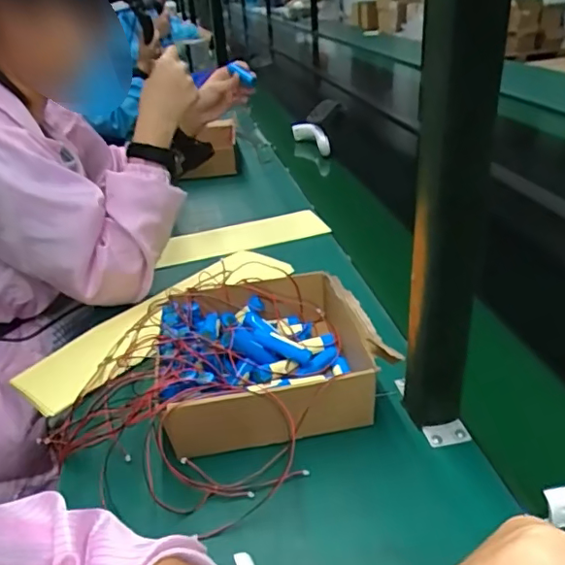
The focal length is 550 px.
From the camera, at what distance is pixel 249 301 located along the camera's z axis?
2.127 ft

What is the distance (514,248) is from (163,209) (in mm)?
990

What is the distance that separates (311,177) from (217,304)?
2.909ft

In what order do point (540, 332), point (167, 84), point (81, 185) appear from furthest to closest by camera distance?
point (540, 332)
point (167, 84)
point (81, 185)

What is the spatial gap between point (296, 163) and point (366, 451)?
1.11 m

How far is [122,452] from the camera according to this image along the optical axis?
0.52m

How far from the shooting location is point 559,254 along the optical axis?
52.30 inches

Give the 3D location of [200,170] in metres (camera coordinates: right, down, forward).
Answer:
(-0.175, -0.239, 1.163)

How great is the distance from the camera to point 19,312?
79.3 centimetres

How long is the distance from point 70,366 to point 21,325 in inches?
8.96

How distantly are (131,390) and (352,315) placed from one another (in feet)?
0.79

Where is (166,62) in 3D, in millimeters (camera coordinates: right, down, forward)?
(-150, -285, 707)

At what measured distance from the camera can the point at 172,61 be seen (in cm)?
70.7

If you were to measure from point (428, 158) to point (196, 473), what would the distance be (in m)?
0.34

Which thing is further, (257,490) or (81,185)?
(81,185)

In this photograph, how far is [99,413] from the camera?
0.53 m

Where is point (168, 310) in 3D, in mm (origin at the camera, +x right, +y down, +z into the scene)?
(-131, 32, 626)

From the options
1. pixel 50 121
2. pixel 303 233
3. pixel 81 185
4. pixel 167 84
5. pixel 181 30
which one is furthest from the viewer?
pixel 181 30

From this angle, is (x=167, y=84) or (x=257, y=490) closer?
(x=257, y=490)

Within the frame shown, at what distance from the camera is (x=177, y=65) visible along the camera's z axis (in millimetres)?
723

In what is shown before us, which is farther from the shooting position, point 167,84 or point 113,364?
point 167,84

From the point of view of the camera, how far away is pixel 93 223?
0.66 meters

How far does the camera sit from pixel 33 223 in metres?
0.66
